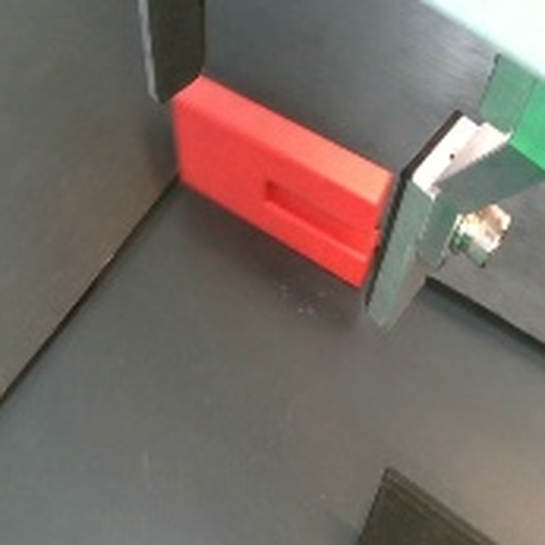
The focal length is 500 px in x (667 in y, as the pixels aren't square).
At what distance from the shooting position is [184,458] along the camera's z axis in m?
0.279

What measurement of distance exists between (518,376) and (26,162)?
0.322 meters

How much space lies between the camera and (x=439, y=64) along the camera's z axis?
33.0cm

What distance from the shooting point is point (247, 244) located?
1.165ft

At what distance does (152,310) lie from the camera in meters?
0.325

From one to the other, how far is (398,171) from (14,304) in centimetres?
25.6

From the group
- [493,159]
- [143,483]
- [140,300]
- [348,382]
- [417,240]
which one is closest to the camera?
[493,159]

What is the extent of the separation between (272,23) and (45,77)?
16.3 cm

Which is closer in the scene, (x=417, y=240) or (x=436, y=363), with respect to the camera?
(x=417, y=240)

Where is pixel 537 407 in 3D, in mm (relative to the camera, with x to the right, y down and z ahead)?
(158, 61, 304)

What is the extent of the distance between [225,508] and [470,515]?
133 millimetres

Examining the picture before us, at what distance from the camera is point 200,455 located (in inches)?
11.04

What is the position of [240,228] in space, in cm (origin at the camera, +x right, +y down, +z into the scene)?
(-2.4, -2.4, 36.2)

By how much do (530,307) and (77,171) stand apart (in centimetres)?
29.8

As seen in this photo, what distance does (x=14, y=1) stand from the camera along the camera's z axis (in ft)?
0.975

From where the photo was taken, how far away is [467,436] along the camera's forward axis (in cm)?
29.3

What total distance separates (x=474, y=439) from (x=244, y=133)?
0.643ft

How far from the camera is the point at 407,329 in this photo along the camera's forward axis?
32.7cm

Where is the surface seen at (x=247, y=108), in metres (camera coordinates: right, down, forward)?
(-0.017, -0.082, 0.327)

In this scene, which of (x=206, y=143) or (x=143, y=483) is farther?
(x=206, y=143)

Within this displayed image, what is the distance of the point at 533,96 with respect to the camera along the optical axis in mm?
89

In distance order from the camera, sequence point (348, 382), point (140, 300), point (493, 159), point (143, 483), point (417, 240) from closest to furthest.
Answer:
point (493, 159), point (417, 240), point (143, 483), point (348, 382), point (140, 300)

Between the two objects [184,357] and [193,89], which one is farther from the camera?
[193,89]
